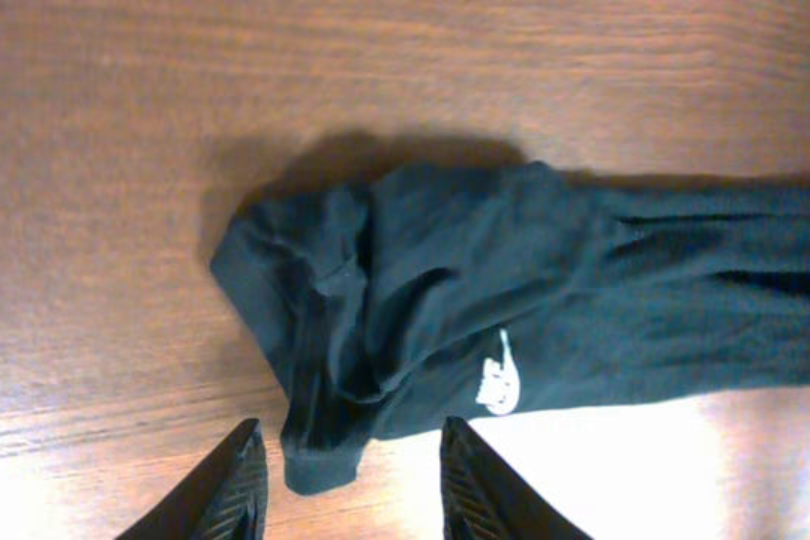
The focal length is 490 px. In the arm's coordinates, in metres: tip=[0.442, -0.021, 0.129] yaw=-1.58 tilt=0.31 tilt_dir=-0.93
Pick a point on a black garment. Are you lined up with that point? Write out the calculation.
Black garment: at (653, 291)
Where the gripper would land: (285, 272)
Gap right in the image ≈ 0.200 m
Gap up in the image ≈ -0.023 m
Image right, in the arm's axes = (cos(yaw), sin(yaw)) = (cos(-1.58), sin(-1.58)) = (-0.009, -1.000)
Image up, in the arm's axes = (-sin(yaw), cos(yaw)) = (1.000, -0.009)
Move = gap right × image right + gap up × image up = 0.200 × (-0.009, -1.000) + (-0.023) × (1.000, -0.009) = (-0.025, -0.200) m
Goal = tip + move = (0.442, -0.021) + (-0.025, -0.200) = (0.417, -0.221) m
Length of the move = √((-0.025)² + (-0.200)²) = 0.202 m
Lined up (within 0.02 m)? 0.202 ≥ 0.02, so no
